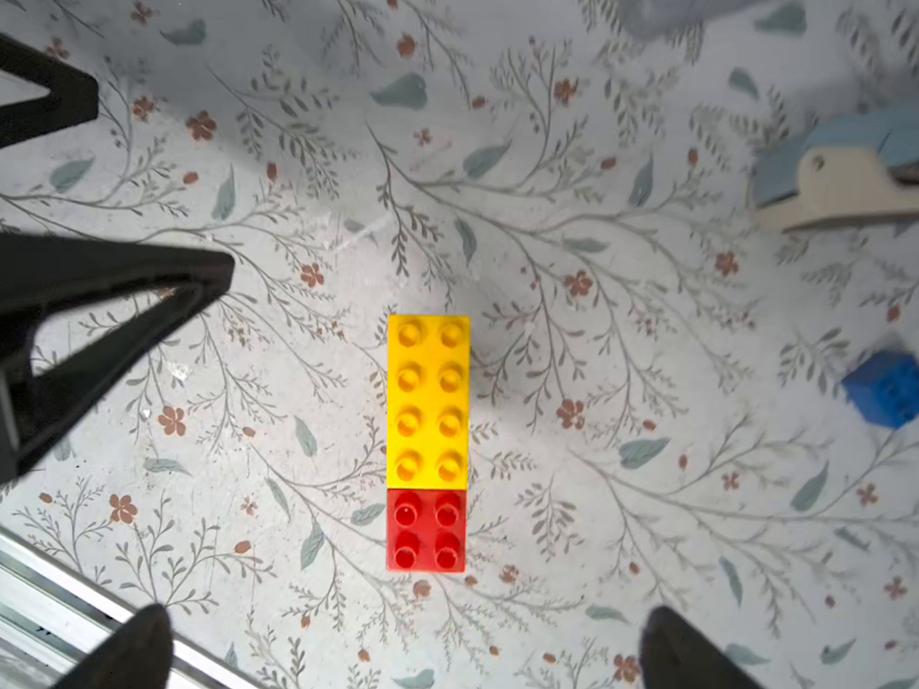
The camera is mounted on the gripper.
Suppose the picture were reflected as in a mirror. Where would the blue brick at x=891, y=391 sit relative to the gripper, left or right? left
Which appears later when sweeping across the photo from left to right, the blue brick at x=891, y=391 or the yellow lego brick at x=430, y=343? the blue brick
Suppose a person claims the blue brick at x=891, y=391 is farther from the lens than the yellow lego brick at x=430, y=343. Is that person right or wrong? right
